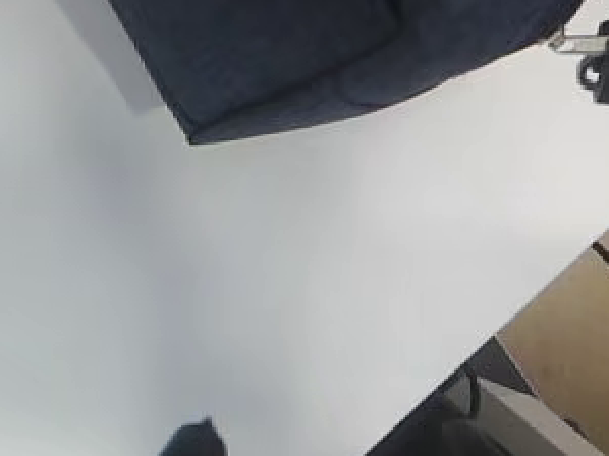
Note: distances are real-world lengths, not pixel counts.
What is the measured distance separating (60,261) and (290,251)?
0.084 m

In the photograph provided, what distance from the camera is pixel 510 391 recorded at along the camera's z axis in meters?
1.019

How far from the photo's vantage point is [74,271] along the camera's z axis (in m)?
0.349

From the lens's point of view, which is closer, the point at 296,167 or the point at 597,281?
the point at 296,167

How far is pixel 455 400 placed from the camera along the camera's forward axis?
1004 millimetres

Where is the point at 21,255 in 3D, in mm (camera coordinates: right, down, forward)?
(-96, 9, 343)

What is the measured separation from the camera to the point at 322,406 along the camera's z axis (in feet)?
1.254

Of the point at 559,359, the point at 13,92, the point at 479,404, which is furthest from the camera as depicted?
the point at 559,359

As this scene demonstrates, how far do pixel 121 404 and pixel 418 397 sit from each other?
4.63 inches

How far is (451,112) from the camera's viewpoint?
39.9 centimetres

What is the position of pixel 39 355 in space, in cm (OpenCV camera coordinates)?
(-9.1, 4.4, 34.5)

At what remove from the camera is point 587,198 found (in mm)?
422

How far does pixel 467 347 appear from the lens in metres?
0.404

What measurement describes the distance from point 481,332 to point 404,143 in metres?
0.084

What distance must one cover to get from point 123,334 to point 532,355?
0.925 m

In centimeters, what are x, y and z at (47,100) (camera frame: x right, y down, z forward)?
(-8.8, -4.4, 34.5)

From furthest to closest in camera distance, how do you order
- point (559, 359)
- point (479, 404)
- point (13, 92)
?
point (559, 359) → point (479, 404) → point (13, 92)

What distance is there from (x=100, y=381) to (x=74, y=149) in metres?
0.082

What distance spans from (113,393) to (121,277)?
41 mm

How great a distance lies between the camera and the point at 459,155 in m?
0.401

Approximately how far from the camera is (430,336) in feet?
1.305

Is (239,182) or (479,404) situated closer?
(239,182)

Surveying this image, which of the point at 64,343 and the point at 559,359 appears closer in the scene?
the point at 64,343
